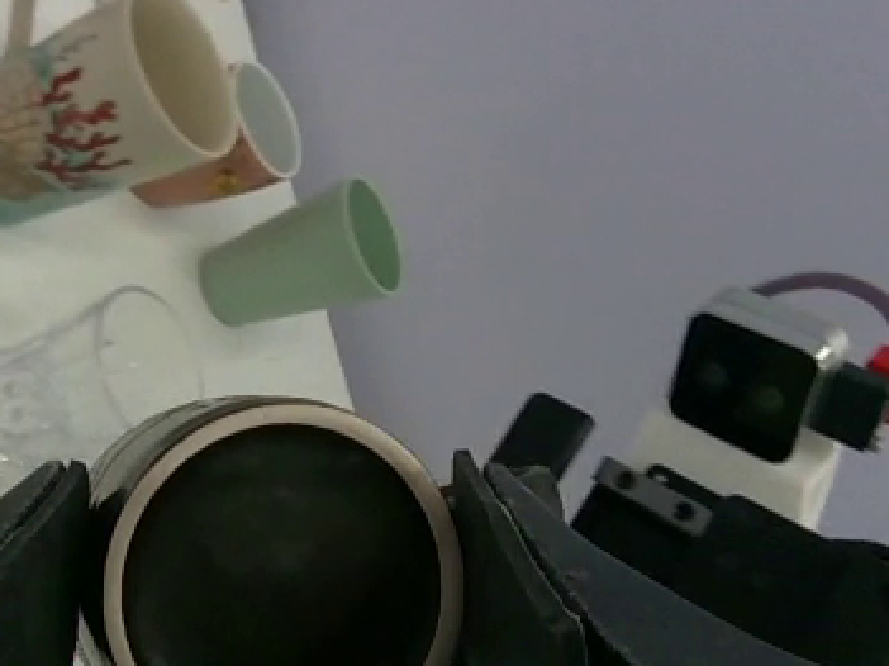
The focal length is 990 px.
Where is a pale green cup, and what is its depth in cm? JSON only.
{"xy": [325, 254], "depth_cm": 66.3}
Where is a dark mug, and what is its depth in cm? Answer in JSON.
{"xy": [274, 591], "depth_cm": 12.7}
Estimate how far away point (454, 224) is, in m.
0.895
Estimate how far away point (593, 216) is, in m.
0.843
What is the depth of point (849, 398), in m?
0.288
